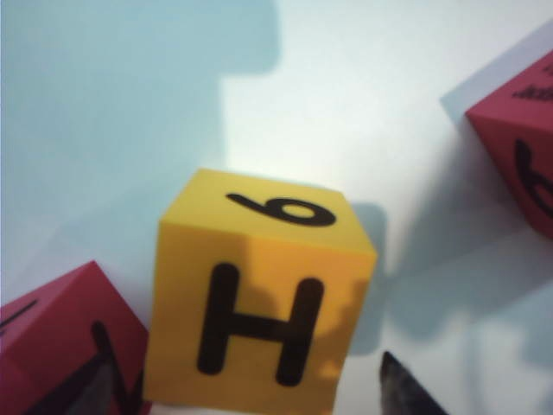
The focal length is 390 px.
(1) how far is the red block at (x=511, y=120) off the gripper centerline, left or right?
1) 68 millimeters right
2) 68 millimeters left
Solution: 1
(2) Let me know the depth of the red block at (x=511, y=120).
1) 67 millimeters
2) 157 millimeters
3) 103 millimeters
Solution: 3
(3) In the hand cam, gripper up or down to aim squarely at the red block at (x=511, y=120)?
1) up
2) down
Solution: 1
